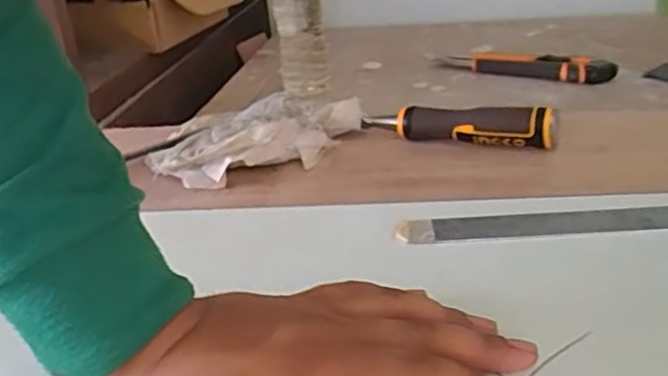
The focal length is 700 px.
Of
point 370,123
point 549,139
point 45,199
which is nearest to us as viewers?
point 45,199

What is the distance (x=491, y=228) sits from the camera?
42.3cm

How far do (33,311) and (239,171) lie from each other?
0.317 metres

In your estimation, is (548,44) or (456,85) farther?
(548,44)

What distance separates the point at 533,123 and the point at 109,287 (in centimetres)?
37.9

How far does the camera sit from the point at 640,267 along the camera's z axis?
382mm

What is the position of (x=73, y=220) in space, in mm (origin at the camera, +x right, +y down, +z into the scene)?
(-99, 12, 266)

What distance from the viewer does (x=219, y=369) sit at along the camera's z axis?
26.1 centimetres

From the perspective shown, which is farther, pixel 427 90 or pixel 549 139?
pixel 427 90

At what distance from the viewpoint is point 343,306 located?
0.311 meters

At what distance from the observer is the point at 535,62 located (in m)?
0.766

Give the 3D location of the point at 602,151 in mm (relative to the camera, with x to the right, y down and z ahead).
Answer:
(213, -29, 555)

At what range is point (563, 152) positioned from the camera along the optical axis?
0.558m

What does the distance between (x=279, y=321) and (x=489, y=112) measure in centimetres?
33.6

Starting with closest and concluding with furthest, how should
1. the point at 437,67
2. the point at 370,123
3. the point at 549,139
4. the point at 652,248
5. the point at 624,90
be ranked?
the point at 652,248 < the point at 549,139 < the point at 370,123 < the point at 624,90 < the point at 437,67

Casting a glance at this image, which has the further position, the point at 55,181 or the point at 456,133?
the point at 456,133

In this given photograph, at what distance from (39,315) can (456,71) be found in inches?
24.69

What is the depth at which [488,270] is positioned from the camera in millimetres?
382

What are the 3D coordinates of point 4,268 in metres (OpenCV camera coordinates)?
(-0.124, 0.030, 0.262)

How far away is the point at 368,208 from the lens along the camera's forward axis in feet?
1.509

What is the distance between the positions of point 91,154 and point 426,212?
23.1 cm

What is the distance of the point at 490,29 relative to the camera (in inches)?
38.26
